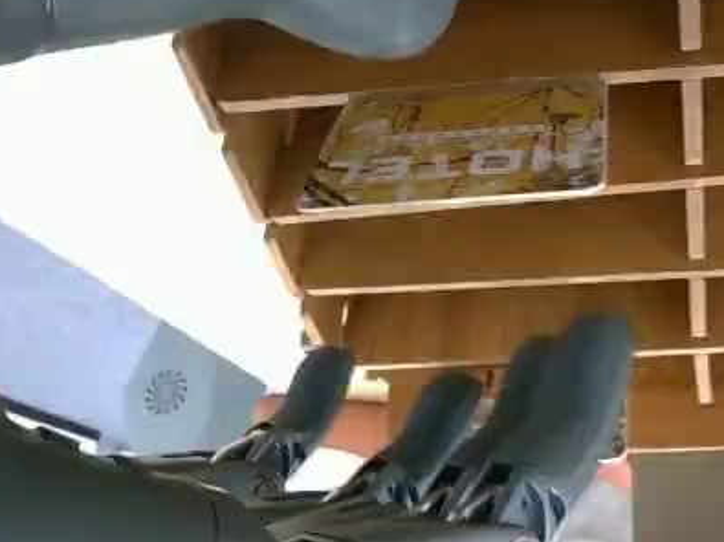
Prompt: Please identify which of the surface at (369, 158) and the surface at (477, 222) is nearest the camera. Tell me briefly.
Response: Going with the surface at (369, 158).

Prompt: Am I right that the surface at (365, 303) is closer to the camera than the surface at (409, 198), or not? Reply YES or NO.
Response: NO

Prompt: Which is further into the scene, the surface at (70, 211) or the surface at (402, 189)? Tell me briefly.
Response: I think the surface at (70, 211).

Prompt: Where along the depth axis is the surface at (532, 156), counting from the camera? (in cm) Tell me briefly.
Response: The depth is 14.0 cm.

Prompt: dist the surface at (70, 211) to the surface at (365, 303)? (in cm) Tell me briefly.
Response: Best guess: 21.9 cm.

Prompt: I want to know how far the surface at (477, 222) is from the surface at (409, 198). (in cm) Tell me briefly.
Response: 6.9 cm

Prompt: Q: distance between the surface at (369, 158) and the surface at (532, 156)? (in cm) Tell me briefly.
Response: 3.2 cm or so.

